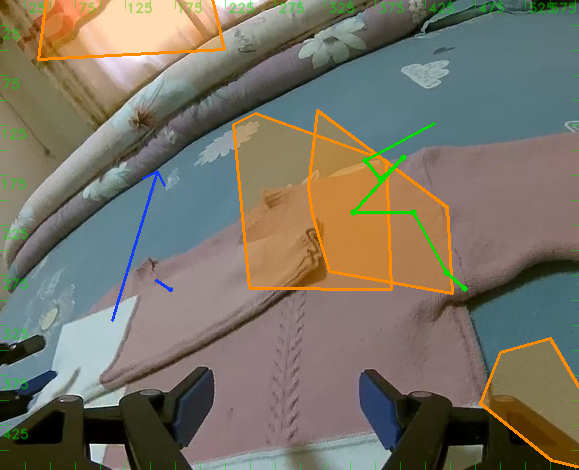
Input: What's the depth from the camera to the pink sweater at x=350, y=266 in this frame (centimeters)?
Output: 25.1 cm.
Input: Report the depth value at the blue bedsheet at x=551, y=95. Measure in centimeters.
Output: 29.5 cm.
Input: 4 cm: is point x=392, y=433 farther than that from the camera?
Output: Yes.
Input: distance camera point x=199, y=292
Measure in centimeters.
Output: 33.1 cm.
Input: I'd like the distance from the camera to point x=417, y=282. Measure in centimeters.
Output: 20.3 cm.
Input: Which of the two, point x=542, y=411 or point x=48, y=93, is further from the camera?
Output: Point x=48, y=93.
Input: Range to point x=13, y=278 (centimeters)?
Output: 114.2 cm.
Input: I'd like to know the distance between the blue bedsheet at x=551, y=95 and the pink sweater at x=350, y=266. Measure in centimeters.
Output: 28.7 cm.
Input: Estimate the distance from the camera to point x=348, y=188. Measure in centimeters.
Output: 32.5 cm.
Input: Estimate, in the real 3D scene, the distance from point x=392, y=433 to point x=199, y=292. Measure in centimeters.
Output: 26.9 cm.
